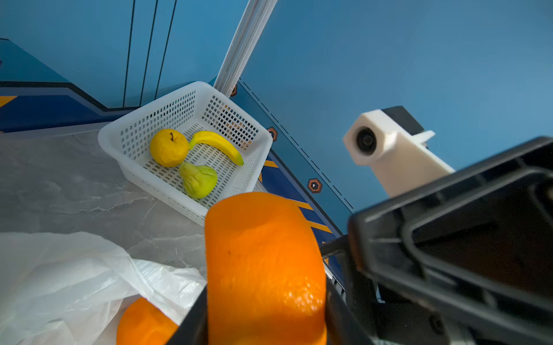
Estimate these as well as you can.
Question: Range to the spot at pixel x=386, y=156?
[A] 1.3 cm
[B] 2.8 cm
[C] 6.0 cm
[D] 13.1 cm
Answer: [D] 13.1 cm

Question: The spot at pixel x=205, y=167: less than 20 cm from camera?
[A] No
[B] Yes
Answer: [A] No

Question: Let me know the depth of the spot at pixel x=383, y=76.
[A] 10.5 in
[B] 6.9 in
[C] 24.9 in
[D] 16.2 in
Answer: [D] 16.2 in

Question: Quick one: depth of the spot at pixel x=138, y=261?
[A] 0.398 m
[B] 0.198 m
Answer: [B] 0.198 m

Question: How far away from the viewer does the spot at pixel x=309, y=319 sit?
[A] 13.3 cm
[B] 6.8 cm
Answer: [B] 6.8 cm

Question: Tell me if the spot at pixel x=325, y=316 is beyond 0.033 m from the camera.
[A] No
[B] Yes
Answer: [B] Yes

